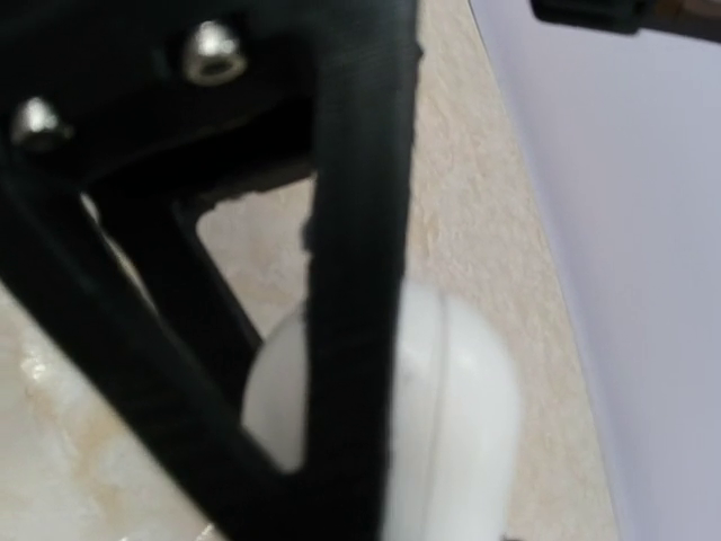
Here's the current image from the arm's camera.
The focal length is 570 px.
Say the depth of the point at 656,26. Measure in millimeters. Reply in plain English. In camera coordinates, the point at 656,26 has a depth of 96 mm.
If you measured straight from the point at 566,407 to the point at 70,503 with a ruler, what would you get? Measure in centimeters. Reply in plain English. The real-world distance between the point at 566,407 and the point at 70,503 is approximately 46.3 cm.
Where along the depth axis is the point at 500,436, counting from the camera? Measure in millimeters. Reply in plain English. The distance from the camera to the point at 500,436 is 76 mm.
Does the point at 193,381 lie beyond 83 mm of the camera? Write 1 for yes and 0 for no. 0
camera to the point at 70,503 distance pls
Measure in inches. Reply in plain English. The distance between the lens and the point at 70,503 is 9.3 in.
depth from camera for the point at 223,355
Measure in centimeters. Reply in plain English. In camera coordinates, the point at 223,355 has a depth of 10.6 cm.
